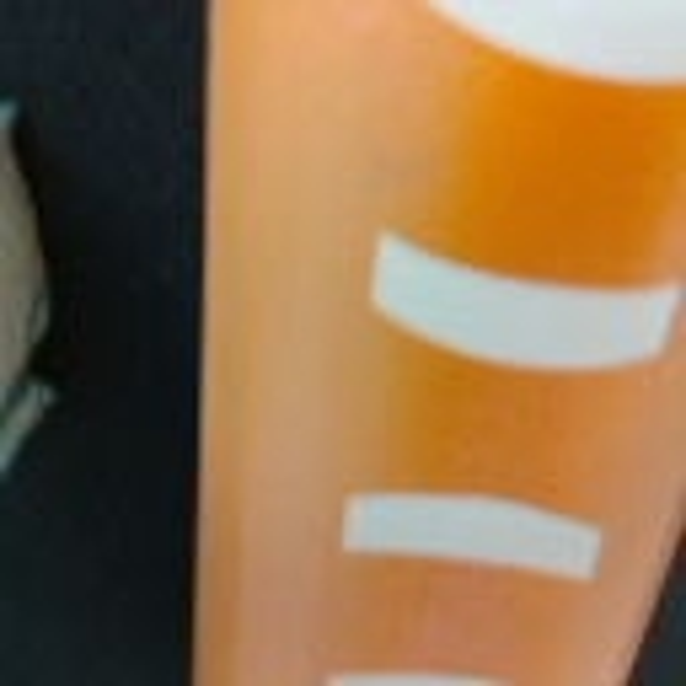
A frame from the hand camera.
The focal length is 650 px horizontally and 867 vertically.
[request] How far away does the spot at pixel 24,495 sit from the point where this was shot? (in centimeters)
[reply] 9.5
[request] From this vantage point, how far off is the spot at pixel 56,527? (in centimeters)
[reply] 9.7
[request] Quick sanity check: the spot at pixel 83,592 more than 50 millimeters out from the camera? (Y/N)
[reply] Y
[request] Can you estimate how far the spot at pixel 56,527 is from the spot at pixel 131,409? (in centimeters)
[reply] 2.1
